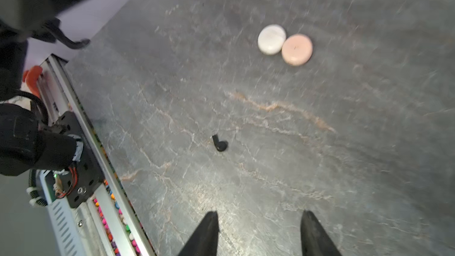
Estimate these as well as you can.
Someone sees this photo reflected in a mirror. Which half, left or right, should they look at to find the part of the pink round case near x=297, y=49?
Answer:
left
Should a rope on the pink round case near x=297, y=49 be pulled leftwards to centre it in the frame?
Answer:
yes
